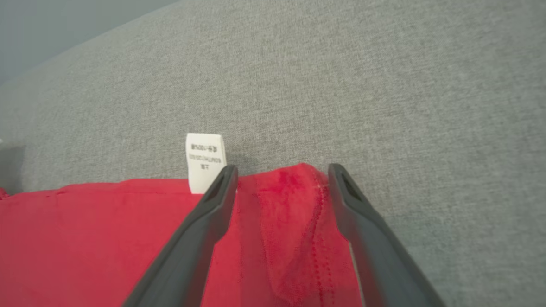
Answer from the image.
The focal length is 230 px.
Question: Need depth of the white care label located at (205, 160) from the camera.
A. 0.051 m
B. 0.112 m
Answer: B.

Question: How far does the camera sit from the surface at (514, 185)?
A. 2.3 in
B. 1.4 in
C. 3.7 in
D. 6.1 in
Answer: C.

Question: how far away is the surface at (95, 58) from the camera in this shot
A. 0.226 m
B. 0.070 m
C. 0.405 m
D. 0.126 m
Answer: A.

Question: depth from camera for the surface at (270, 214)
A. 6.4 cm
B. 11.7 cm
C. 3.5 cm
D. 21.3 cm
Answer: B.

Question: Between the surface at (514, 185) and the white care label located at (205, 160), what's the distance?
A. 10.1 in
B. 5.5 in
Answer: B.

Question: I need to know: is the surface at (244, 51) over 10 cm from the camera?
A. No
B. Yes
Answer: B.

